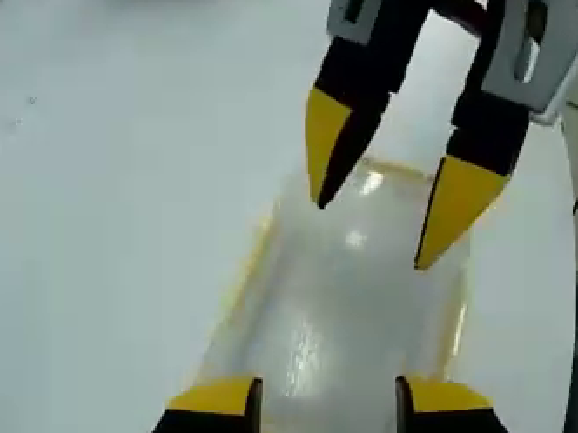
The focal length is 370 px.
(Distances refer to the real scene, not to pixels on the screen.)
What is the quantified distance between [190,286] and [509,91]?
229 millimetres

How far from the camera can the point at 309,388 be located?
0.217m

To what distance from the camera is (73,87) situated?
1.235 feet

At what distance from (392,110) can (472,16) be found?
209 mm

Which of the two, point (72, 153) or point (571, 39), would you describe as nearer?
point (571, 39)

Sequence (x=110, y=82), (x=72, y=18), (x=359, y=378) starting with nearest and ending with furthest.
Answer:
(x=359, y=378), (x=110, y=82), (x=72, y=18)

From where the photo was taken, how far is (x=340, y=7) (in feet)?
0.401

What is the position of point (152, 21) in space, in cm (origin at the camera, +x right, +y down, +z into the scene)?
(-20.2, -26.6, 44.1)

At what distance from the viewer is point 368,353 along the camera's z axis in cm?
22.7

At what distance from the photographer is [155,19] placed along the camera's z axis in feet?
1.452

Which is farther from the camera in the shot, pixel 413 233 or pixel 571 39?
pixel 413 233

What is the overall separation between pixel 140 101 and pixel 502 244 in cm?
37.2

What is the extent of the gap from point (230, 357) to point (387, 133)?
0.765ft

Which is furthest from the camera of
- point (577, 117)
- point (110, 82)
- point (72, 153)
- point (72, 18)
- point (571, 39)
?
point (577, 117)

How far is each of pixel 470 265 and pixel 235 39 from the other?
0.357 meters

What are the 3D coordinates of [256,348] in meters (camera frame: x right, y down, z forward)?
(-0.023, 0.086, 0.231)

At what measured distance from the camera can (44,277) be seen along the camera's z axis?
0.257m

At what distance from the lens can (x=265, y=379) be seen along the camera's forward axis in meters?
0.221

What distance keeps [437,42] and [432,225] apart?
389mm

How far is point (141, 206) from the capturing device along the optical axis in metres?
0.289

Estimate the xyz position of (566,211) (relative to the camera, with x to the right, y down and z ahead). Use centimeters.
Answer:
(26.1, -0.3, 27.7)

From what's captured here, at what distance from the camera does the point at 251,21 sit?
1.398 feet
